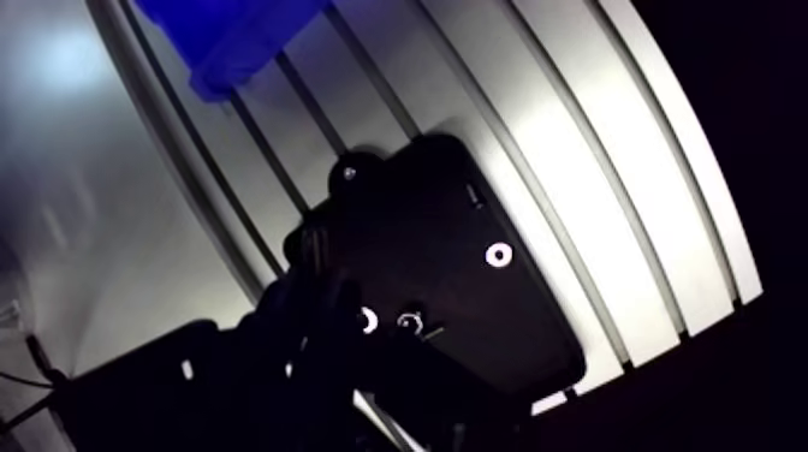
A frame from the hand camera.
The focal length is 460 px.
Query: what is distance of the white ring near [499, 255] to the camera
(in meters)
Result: About 0.308 m.
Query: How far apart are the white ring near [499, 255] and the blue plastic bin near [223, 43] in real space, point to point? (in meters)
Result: About 0.224 m.
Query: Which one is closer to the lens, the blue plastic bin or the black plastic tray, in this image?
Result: The blue plastic bin.
